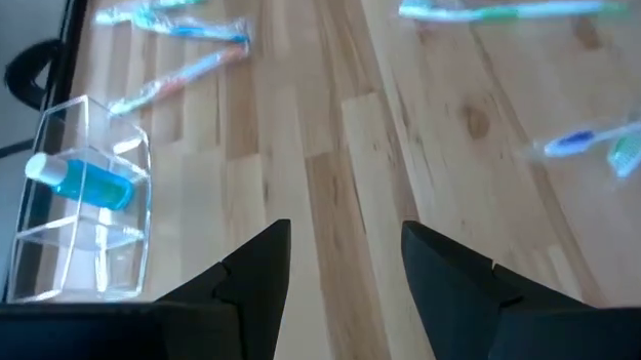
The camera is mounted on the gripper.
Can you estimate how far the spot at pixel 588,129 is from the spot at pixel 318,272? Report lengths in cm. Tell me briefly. approx 23.3 centimetres
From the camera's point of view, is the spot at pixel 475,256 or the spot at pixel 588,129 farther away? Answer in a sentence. I think the spot at pixel 588,129.
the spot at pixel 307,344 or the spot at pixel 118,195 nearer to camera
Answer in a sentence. The spot at pixel 307,344 is closer to the camera.
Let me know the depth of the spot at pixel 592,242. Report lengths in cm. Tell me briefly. Roughly 22.2 centimetres.
